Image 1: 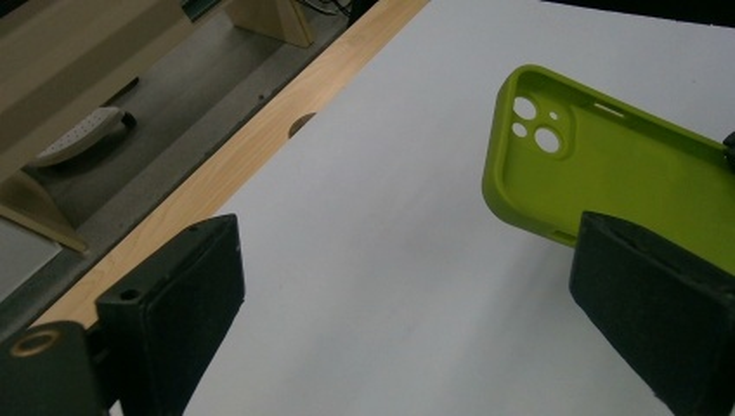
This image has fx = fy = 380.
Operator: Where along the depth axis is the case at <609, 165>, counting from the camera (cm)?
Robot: approx. 17.0 cm
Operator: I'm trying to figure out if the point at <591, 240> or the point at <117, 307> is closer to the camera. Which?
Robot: the point at <117, 307>
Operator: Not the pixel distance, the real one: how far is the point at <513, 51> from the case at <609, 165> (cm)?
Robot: approx. 24.7 cm
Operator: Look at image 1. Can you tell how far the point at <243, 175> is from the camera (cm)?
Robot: approx. 41.1 cm
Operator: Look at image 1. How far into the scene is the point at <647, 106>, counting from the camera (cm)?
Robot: approx. 29.9 cm
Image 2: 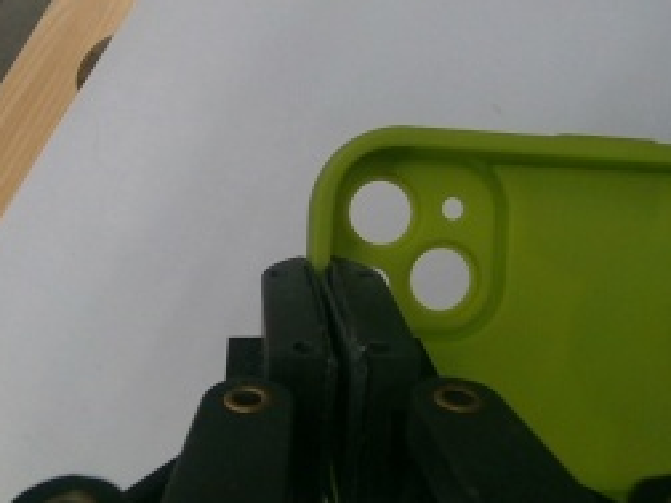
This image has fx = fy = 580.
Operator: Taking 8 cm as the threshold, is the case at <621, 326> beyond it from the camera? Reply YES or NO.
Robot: YES
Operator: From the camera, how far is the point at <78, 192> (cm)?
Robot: approx. 30.4 cm
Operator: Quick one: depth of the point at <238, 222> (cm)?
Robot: approx. 27.2 cm
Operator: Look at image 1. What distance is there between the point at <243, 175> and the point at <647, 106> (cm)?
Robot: approx. 38.1 cm
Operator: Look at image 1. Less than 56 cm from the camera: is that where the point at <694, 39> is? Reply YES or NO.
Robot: YES
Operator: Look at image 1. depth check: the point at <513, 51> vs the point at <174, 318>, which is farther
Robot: the point at <513, 51>
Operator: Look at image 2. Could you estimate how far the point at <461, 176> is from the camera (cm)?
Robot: approx. 10.1 cm
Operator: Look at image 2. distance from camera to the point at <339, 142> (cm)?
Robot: approx. 27.0 cm
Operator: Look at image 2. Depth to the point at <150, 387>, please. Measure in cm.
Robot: approx. 25.9 cm
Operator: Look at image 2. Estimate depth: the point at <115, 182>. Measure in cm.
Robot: approx. 30.0 cm
